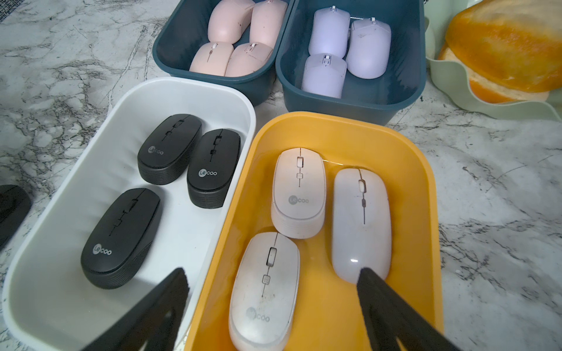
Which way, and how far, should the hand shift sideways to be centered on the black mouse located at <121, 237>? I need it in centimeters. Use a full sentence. Compared with the fingertips, the black mouse located at <121, 237> sits off to the side by 15.6 cm to the left.
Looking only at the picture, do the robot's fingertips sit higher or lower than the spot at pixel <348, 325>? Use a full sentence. In the picture, the robot's fingertips appear higher than the spot at pixel <348, 325>.
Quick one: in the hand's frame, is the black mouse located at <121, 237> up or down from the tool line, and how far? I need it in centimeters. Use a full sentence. The gripper's vertical error to the black mouse located at <121, 237>, expressed in its own frame, is 5.7 cm down.
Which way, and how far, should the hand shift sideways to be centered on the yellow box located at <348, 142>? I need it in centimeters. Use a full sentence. Compared with the fingertips, the yellow box located at <348, 142> sits off to the side by 7.9 cm to the right.
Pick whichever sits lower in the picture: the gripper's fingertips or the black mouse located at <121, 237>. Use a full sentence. In the picture, the gripper's fingertips appear lower than the black mouse located at <121, 237>.
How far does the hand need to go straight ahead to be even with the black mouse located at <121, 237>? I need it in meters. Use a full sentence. Along the gripper's pointing direction, the black mouse located at <121, 237> lies ahead of the fingertips by 0.087 m.
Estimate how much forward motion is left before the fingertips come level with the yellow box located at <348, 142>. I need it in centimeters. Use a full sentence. The gripper's remaining advance to be level with the yellow box located at <348, 142> is 14.3 cm.
